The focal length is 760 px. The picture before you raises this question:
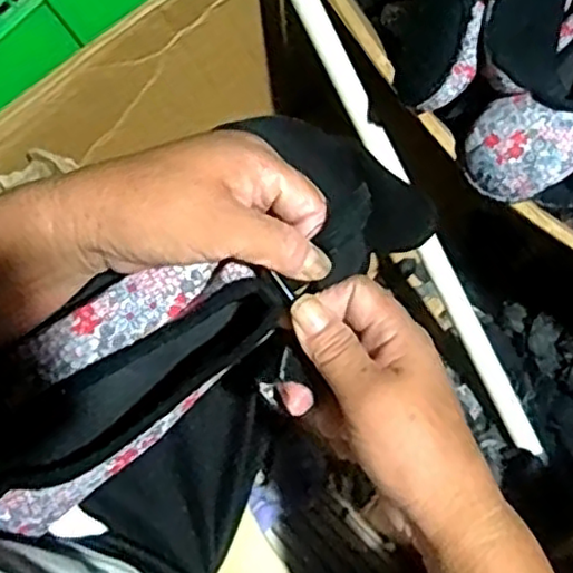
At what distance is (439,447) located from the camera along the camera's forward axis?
32.7cm

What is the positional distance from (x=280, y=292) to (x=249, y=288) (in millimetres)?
16

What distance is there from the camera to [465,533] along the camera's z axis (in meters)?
0.326

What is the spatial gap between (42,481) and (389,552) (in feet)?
0.966

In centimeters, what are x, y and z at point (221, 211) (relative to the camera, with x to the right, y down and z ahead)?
(-2.7, -3.4, 33.5)

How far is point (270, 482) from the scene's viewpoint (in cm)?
62.0

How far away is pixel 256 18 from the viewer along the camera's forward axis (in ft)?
2.571

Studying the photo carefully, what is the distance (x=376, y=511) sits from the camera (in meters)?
0.622

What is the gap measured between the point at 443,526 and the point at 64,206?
215 mm

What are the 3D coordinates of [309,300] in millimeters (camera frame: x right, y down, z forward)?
(12, 6, 358)

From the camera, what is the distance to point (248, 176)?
352mm

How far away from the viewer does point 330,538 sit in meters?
0.591

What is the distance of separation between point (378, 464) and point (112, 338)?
5.67 inches

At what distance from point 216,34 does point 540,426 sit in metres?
0.526

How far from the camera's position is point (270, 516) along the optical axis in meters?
0.603

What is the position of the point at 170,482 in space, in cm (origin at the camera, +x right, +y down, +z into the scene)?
(-6.6, 11.4, 48.1)

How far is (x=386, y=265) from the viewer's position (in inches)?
35.50
